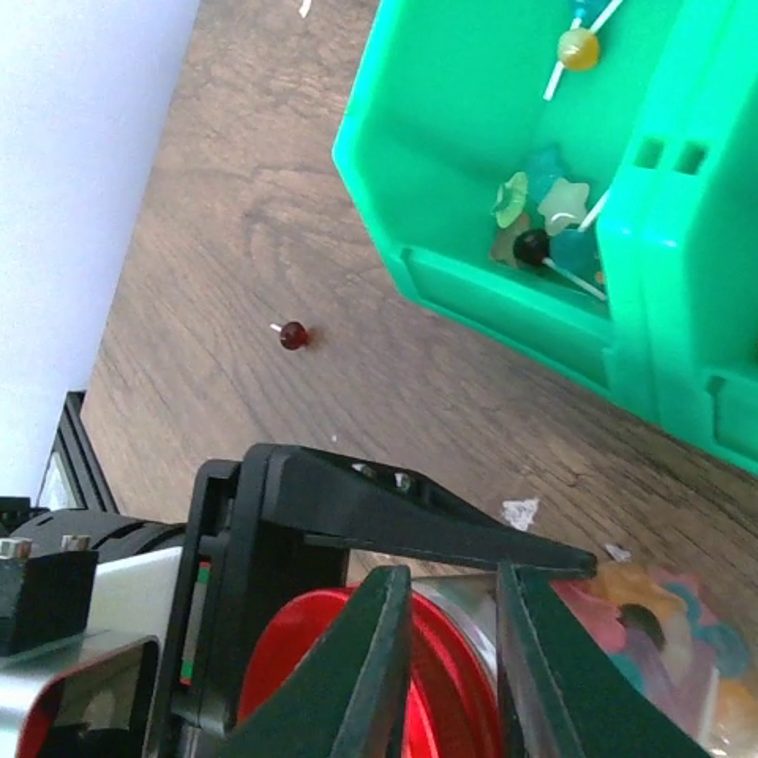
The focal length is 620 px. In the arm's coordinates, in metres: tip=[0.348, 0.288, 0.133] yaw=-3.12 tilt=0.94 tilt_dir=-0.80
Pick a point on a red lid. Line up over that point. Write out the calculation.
Red lid: pixel (450, 698)
Where the gripper would land: (727, 555)
Error right in the picture ≈ -0.002 m
Error up in the picture ≈ -0.015 m
Picture right, in the arm's axes = (cos(yaw), sin(yaw)) = (cos(-3.12), sin(-3.12)) = (-1.000, -0.022)
Picture up, in the arm's axes = (-sin(yaw), cos(yaw)) = (0.022, -1.000)
Move = error right × picture right + error up × picture up = -0.002 × (-1.000, -0.022) + (-0.015) × (0.022, -1.000) = (0.002, 0.015) m
Goal = tip + move = (0.348, 0.288) + (0.002, 0.015) = (0.350, 0.303) m
Distance to move = √(0.002² + 0.015²) = 0.015 m
Already lined up (within 0.02 m)? 0.015 < 0.02, so yes
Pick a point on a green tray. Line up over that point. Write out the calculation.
Green tray: pixel (731, 119)
Where the gripper would land: (727, 555)
Error right in the picture ≈ 0.037 m
Error up in the picture ≈ 0.083 m
Picture right, in the arm's axes = (cos(yaw), sin(yaw)) = (cos(-3.12), sin(-3.12)) = (-1.000, -0.022)
Picture up, in the arm's axes = (-sin(yaw), cos(yaw)) = (0.022, -1.000)
Move = error right × picture right + error up × picture up = 0.037 × (-1.000, -0.022) + 0.083 × (0.022, -1.000) = (-0.035, -0.084) m
Goal = tip + move = (0.348, 0.288) + (-0.035, -0.084) = (0.313, 0.204) m
Distance to move = √((-0.035)² + (-0.084)²) = 0.091 m
Already lined up (within 0.02 m)? 0.091 ≥ 0.02, so no
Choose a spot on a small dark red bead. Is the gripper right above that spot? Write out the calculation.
Small dark red bead: pixel (292, 332)
Where the gripper would land: (727, 555)
Error right in the picture ≈ -0.218 m
Error up in the picture ≈ 0.107 m
Picture right, in the arm's axes = (cos(yaw), sin(yaw)) = (cos(-3.12), sin(-3.12)) = (-1.000, -0.022)
Picture up, in the arm's axes = (-sin(yaw), cos(yaw)) = (0.022, -1.000)
Move = error right × picture right + error up × picture up = -0.218 × (-1.000, -0.022) + 0.107 × (0.022, -1.000) = (0.220, -0.102) m
Goal = tip + move = (0.348, 0.288) + (0.220, -0.102) = (0.568, 0.186) m
Distance to move = √(0.220² + (-0.102)²) = 0.242 m
Lined up (within 0.02 m)? 0.242 ≥ 0.02, so no
